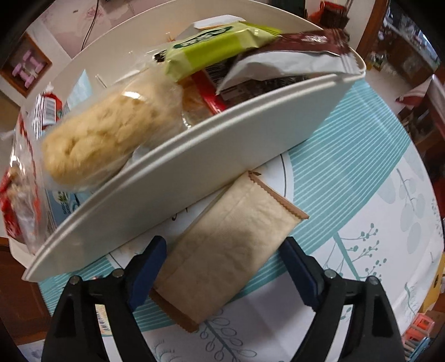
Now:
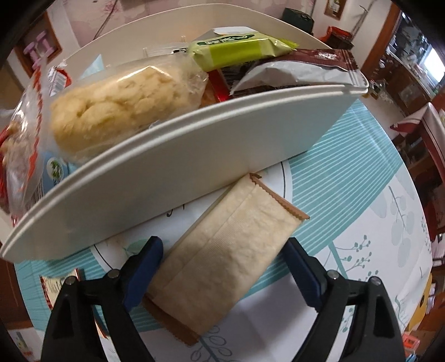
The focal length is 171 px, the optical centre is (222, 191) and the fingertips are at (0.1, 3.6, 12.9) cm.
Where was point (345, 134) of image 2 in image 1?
[349, 116]
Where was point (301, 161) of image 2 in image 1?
[302, 151]
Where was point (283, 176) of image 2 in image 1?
[284, 169]
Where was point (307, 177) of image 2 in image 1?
[309, 167]
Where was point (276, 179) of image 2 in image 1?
[276, 172]
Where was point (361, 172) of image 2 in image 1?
[367, 155]
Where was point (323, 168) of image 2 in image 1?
[326, 155]
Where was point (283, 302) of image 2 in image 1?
[286, 295]
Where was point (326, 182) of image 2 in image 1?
[329, 170]
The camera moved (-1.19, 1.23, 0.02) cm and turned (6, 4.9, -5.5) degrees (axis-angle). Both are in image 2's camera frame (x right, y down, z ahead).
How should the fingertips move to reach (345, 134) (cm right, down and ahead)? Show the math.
Match in image 1: (349, 116)
Lens distortion: too large to triangulate
Depth ≈ 15.3 cm
Right of the camera ≈ 14.4 cm
Down from the camera ≈ -6.6 cm
From the fingertips = (right, down, depth) - fingertips = (14.4, -6.6, 15.3) - (0.1, 3.6, 12.9) = (14.3, -10.2, 2.4) cm
Between the fingers? no
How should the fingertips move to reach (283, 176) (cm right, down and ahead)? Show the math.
Match in image 1: (284, 169)
Lens distortion: small
With the camera's turn undone = (284, 169) rotated by (-6, -4.9, 5.5) degrees = (269, 192)
Disparity in y = 192 - 176 = 16 px
Pixels from centre = 192 - 191 = 1 px
Depth = (focal length × move down - pixels from centre × move ahead) / disparity = (171 × 1.23 - 1 × 0.02) / 16 = (210.33 - 0.02) / 16 = 210.31 / 16 = 13.1 cm
Right of the camera ≈ 4.9 cm
Down from the camera ≈ -1.2 cm
From the fingertips = (right, down, depth) - fingertips = (4.9, -1.2, 13.1) - (0.1, 3.6, 12.9) = (4.8, -4.8, 0.2) cm
Between the fingers? no
